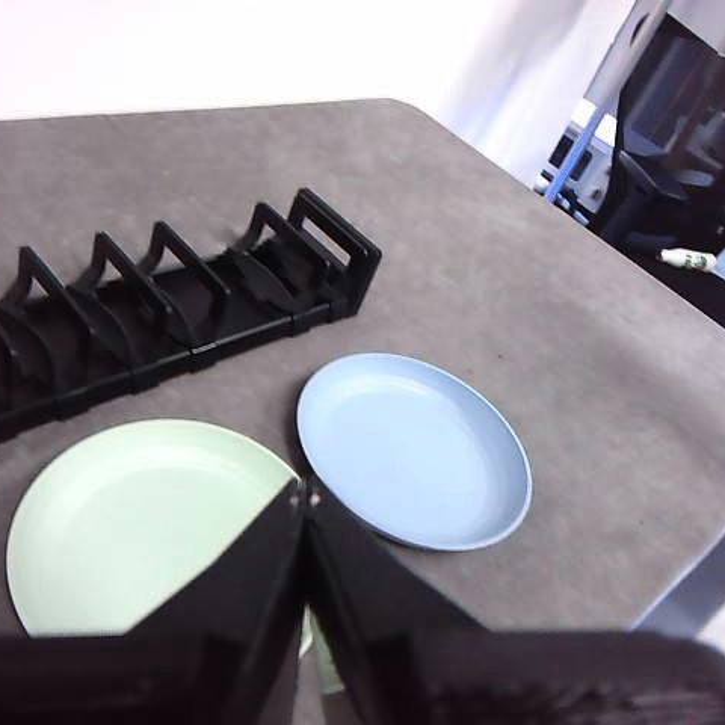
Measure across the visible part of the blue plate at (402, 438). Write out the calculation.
Actual span ≈ 20.2 cm
Edges: (318, 371), (511, 531)
Span in pixels = √((511 − 318)² + (531 − 371)²) = 251 px
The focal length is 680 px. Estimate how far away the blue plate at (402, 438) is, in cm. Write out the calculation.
Distance = focal length × actual span / span in pixels = 680 × 20.2 / 251 = 54.7 cm
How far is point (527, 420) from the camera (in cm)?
65.3
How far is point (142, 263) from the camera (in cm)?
60.2
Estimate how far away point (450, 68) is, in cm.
123.3
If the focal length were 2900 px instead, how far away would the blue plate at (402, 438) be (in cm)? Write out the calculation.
Distance = focal length × actual span / span in pixels = 2900 × 20.2 / 251 = 233.4 cm
